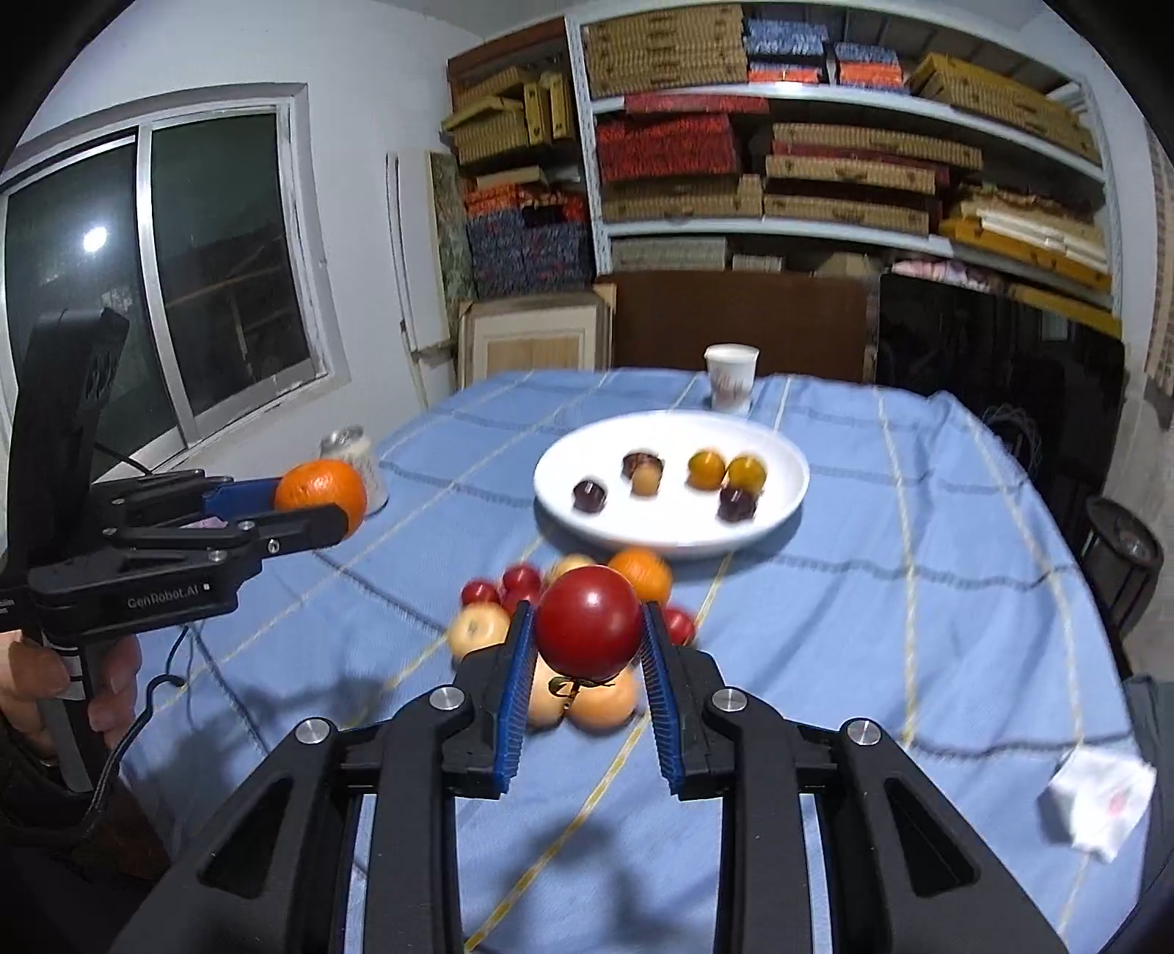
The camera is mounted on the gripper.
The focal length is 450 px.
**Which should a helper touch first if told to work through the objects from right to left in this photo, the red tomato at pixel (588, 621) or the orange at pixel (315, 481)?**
The red tomato

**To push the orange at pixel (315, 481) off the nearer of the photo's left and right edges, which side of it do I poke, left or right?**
Right

